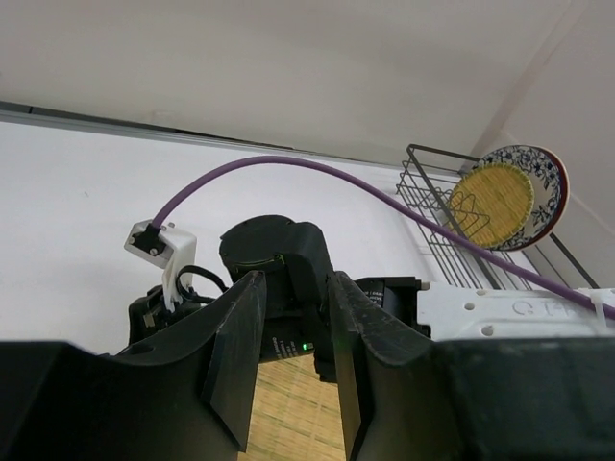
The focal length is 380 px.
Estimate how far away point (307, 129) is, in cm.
79.5
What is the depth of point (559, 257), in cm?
81.9
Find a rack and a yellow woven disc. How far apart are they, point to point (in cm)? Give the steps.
Rack: at (468, 271), depth ≈ 71.5 cm
Yellow woven disc: at (492, 201), depth ≈ 73.3 cm
Gap across the image ≈ 14.6 cm
Depth gap = 73.3 − 71.5 = 1.8 cm
Distance = √(gap across the image² + depth gap²) = √(14.6² + 1.8²) = 14.7 cm
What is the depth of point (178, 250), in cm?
29.5
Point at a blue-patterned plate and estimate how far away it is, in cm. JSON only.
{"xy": [545, 170], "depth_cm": 67.9}
